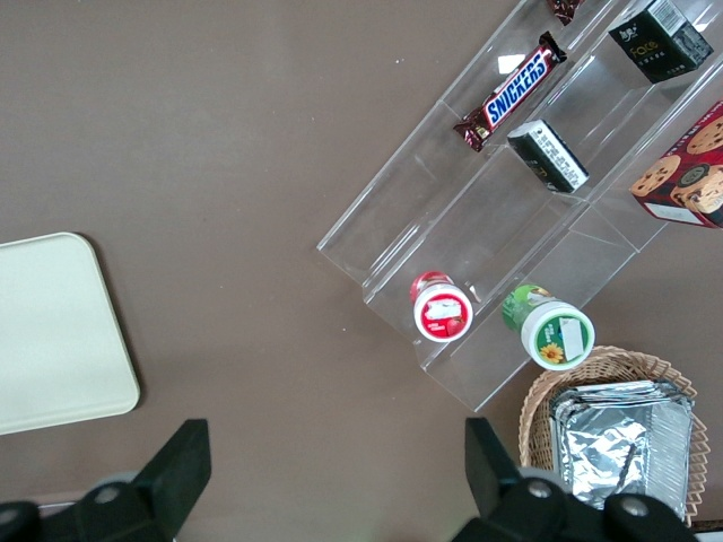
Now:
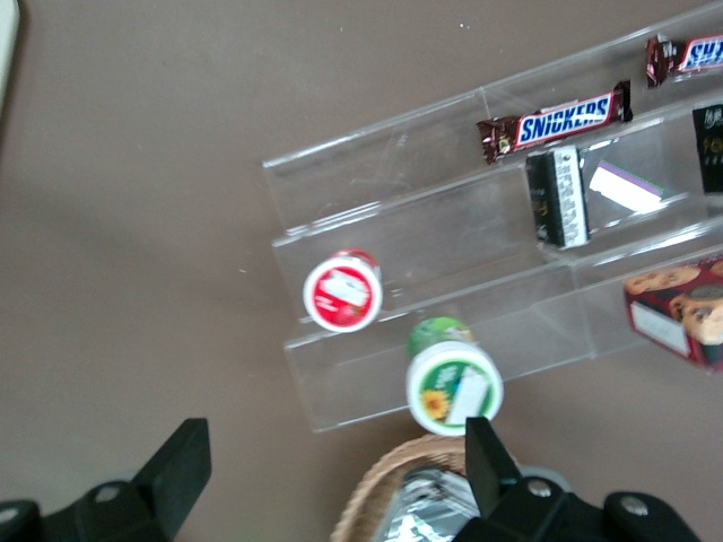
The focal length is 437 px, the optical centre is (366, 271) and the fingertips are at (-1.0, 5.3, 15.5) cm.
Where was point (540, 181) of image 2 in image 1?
[530, 155]
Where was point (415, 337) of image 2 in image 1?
[507, 314]
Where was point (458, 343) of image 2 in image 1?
[544, 306]
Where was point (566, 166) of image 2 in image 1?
[542, 137]
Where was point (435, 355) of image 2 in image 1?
[534, 323]
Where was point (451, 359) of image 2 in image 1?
[547, 319]
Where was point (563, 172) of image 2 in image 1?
[542, 142]
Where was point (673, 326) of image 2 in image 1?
[682, 210]
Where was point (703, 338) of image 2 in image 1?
[705, 209]
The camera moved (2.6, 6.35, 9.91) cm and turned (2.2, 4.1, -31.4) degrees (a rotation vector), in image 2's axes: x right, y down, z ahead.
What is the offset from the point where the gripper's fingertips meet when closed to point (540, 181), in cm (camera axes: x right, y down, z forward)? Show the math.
Same point in image 1: (530, 155)
Lens distortion: small
Without the rotation = (530, 155) rotated by (-2.2, -4.1, 31.4) degrees = (526, 265)
Shift in y = 265 - 181 = 84 px
Pixels from centre = 265 - 271 = -6 px
Depth = (focal length * move down - pixels from centre * move ahead) / shift = (437 * 6.35 - (-6) * 9.91) / 84 = (2774.95 - (-59.46)) / 84 = 2834.41 / 84 = 33.7 cm
Right of the camera = (x - centre x) * depth / focal length = (540 - 366) * 33.7 / 437 = 13.4 cm
Down from the camera = (y - centre y) * depth / focal length = (181 - 271) * 33.7 / 437 = -6.9 cm
Offset = (right, down, depth) - fingertips = (13.4, -6.9, 33.7) - (-1.0, 5.3, 15.5) = (14.4, -12.2, 18.2) cm
Would closing now pinch that exact spot? no
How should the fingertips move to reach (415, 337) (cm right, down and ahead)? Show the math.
Same point in image 1: (507, 314)
Lens distortion: small
Without the rotation = (507, 314) rotated by (-2.2, -4.1, 31.4) degrees = (429, 388)
Shift in y = 388 - 337 = 51 px
Pixels from centre = 388 - 271 = 117 px
Depth = (focal length * move down - pixels from centre * move ahead) / shift = (437 * 6.35 - 117 * 9.91) / 51 = (2774.95 - 1159.47) / 51 = 1615.48 / 51 = 31.7 cm
Right of the camera = (x - centre x) * depth / focal length = (415 - 366) * 31.7 / 437 = 3.6 cm
Down from the camera = (y - centre y) * depth / focal length = (337 - 271) * 31.7 / 437 = 4.8 cm
Offset = (right, down, depth) - fingertips = (3.6, 4.8, 31.7) - (-1.0, 5.3, 15.5) = (4.6, -0.5, 16.2) cm
Would closing now pinch that exact spot? no
